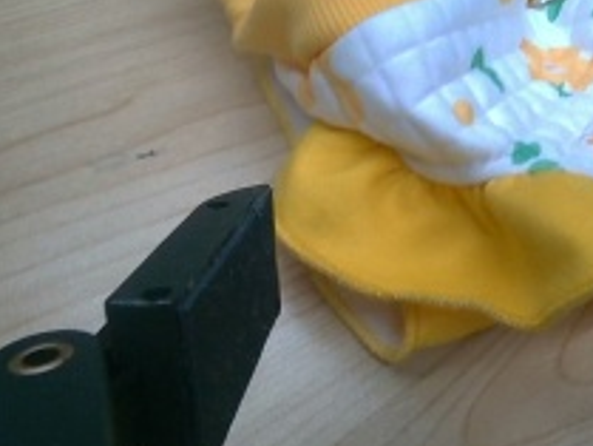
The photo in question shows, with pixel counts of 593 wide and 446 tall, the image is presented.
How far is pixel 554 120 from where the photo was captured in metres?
0.14

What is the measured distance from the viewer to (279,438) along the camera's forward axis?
138 millimetres

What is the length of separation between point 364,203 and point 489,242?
0.03 meters

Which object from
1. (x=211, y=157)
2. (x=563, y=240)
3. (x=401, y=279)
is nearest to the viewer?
(x=563, y=240)

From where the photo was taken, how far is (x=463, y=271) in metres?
0.14

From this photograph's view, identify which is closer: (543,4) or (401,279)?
(401,279)

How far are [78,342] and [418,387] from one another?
3.62 inches

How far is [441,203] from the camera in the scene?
0.14 metres

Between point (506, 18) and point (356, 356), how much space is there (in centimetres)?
10.1

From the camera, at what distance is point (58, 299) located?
0.16 meters

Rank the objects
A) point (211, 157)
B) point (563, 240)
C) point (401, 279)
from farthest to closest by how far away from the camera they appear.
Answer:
1. point (211, 157)
2. point (401, 279)
3. point (563, 240)

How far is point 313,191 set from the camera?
14.6 cm

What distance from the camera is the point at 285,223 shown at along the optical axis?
0.15 meters

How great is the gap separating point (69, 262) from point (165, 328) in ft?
0.33

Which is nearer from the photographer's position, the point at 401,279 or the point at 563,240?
the point at 563,240

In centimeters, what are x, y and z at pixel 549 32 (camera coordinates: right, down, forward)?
(8.2, -6.3, 18.9)

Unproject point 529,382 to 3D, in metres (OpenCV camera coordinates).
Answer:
(0.055, 0.038, 0.141)

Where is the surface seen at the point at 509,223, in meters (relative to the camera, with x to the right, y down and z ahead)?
(0.046, 0.000, 0.128)

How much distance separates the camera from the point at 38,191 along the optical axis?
172 mm

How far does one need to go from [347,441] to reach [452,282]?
0.04 metres

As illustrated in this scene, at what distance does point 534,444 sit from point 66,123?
14.8 cm

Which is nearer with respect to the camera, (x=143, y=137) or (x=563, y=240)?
(x=563, y=240)

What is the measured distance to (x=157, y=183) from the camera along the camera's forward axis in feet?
0.57
